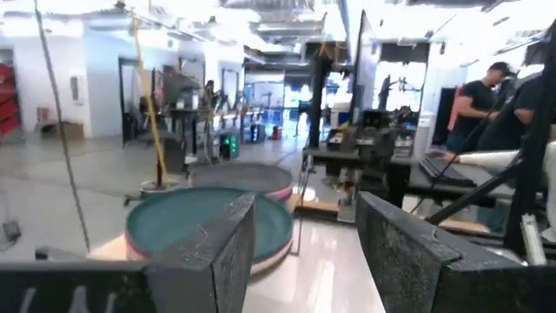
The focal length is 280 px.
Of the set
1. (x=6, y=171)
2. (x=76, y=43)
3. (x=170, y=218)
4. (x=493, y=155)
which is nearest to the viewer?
(x=170, y=218)

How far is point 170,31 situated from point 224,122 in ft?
5.790

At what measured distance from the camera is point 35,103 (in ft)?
15.479

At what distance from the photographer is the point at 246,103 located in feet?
16.092

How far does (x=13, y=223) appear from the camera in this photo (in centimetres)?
207.8

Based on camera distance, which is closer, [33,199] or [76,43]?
[33,199]

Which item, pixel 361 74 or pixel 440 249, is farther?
pixel 361 74

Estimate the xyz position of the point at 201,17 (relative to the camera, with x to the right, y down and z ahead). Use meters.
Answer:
(-1.247, -2.254, 4.449)

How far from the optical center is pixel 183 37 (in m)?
4.812

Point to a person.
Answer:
[476,104]

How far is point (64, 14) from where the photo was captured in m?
4.511

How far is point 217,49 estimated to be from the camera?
484.1cm

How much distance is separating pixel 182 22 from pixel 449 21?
13.505 ft

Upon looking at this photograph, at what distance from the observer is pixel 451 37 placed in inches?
175.11

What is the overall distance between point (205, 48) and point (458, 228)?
16.080 feet

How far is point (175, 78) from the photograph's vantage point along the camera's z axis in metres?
3.705

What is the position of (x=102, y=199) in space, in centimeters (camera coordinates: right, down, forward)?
(-169.1, 38.1, 266.0)

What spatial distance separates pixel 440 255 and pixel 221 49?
5264mm
